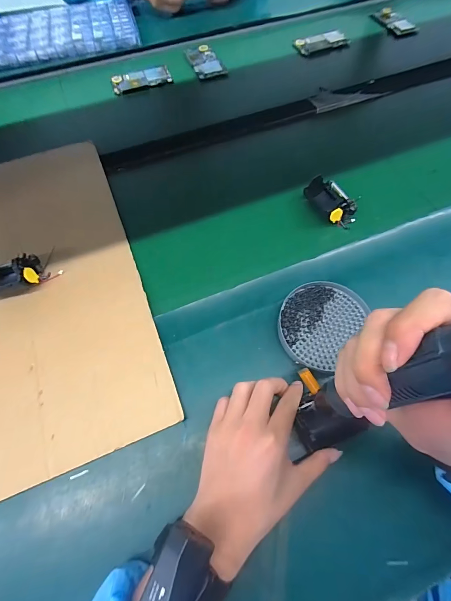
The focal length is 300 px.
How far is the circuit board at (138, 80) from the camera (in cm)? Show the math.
Edge pixels: (112, 86), (170, 74)
Real size ≈ 12.7 cm
Size in pixels = sqrt((170 - 112)^2 + (86 - 74)^2) = 59 px
Distance from the camera = focal length * real size / size in pixels = 300 * 12.7 / 59 = 64.6 cm
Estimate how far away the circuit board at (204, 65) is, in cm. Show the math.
Edge pixels: (197, 46), (215, 78)
Real size ≈ 8.1 cm
Size in pixels = sqrt((215 - 197)^2 + (78 - 46)^2) = 37 px
Distance from the camera = focal length * real size / size in pixels = 300 * 8.1 / 37 = 65.7 cm
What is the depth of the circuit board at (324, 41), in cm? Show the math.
Edge pixels: (296, 50), (347, 38)
Real size ≈ 12.3 cm
Size in pixels = sqrt((347 - 296)^2 + (50 - 38)^2) = 52 px
Distance from the camera = focal length * real size / size in pixels = 300 * 12.3 / 52 = 71.0 cm
